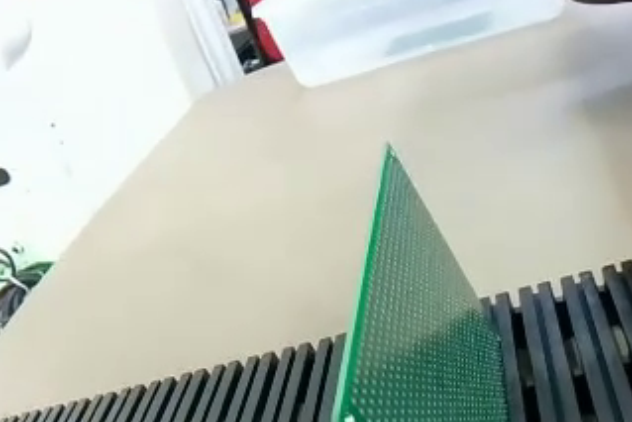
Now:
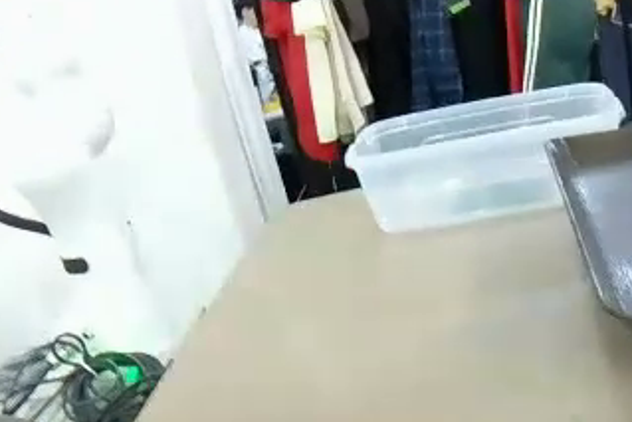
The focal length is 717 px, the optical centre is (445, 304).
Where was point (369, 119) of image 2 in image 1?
hidden
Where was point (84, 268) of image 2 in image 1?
[6, 179]
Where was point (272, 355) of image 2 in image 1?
[161, 220]
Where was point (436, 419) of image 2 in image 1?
[315, 252]
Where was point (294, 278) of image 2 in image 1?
[205, 146]
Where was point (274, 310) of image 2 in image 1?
[178, 178]
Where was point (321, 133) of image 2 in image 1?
hidden
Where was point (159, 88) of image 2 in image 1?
[108, 6]
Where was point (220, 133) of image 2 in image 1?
[177, 45]
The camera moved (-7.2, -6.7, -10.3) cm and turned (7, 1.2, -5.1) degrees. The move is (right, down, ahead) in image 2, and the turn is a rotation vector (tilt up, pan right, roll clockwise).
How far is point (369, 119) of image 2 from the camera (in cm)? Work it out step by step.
Same point in image 1: hidden, so can't triangulate
Depth by eye ~ 206.6 cm
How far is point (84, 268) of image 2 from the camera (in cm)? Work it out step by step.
Same point in image 1: (6, 179)
Lens distortion: too large to triangulate
Depth by eye ~ 91.2 cm
